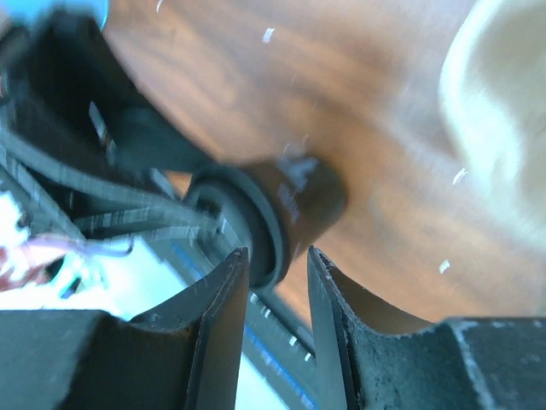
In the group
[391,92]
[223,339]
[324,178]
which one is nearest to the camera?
[223,339]

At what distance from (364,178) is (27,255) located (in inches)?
32.26

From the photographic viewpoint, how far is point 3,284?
3.453 feet

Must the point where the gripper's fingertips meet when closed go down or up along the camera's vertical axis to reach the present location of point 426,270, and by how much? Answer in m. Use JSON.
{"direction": "down", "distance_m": 0.025}

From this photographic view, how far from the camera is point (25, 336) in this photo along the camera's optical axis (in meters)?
0.032

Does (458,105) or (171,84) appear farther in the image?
(171,84)

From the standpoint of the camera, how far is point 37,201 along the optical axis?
16.1cm

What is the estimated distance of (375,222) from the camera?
0.830ft

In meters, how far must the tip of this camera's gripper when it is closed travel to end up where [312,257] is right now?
0.027

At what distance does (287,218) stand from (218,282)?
9.8cm

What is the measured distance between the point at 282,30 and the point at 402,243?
0.591 feet

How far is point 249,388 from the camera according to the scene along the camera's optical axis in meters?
0.483

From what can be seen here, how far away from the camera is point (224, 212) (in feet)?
0.635

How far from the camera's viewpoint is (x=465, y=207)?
0.674ft

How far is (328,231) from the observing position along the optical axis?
0.287 m

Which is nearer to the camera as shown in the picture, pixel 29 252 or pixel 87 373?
pixel 87 373

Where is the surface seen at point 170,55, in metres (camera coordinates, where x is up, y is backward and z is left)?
(0.162, -0.348, 0.115)

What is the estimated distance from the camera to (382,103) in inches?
8.56

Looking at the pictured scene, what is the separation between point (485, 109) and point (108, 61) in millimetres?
178

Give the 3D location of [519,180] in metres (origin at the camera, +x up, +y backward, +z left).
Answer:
(0.011, -0.121, -0.087)

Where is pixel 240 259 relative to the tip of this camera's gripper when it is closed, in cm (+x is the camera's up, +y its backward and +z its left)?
(0.0, 2.7, 1.3)

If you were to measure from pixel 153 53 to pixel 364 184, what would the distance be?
0.281m

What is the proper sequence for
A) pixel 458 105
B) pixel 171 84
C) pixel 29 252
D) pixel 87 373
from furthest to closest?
pixel 29 252, pixel 171 84, pixel 458 105, pixel 87 373

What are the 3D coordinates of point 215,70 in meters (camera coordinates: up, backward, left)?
(0.130, -0.310, 0.060)

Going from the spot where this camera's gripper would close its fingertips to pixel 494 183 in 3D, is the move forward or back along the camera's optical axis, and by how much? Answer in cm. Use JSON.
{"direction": "back", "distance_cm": 2.4}

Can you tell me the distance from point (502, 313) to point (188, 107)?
1.088 feet

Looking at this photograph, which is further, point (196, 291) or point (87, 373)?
point (196, 291)
